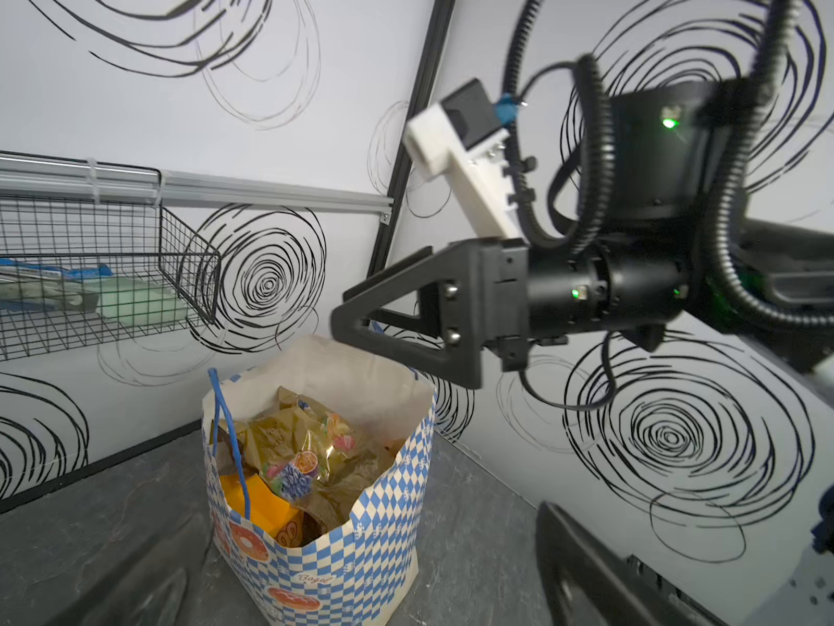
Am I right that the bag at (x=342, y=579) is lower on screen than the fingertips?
yes
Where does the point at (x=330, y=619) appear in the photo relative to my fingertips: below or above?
below
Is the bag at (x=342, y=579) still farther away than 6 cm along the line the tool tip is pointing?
yes
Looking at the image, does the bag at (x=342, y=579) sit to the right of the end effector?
no
